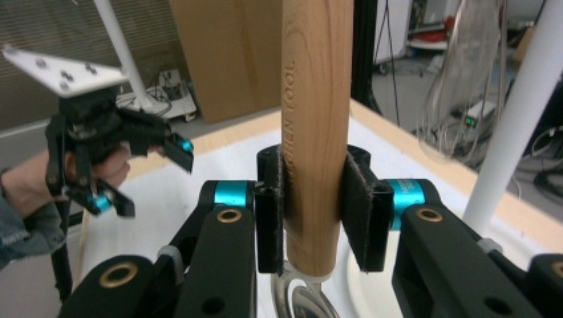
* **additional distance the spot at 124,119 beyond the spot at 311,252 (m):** 0.214
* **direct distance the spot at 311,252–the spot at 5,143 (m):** 2.787
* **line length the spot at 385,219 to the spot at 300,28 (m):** 0.056
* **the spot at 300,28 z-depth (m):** 0.080
